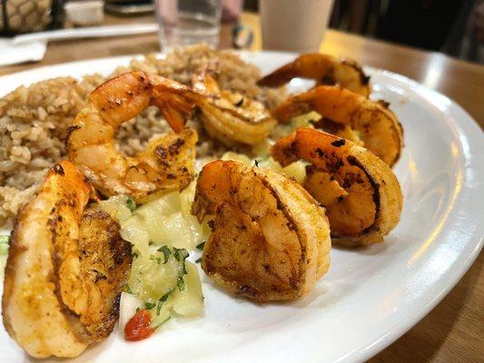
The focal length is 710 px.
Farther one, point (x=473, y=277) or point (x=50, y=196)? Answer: point (x=473, y=277)
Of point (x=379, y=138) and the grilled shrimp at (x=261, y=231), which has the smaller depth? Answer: the grilled shrimp at (x=261, y=231)
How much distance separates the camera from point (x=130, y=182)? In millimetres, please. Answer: 257 mm
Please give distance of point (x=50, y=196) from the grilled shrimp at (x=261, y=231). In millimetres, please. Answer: 64 mm
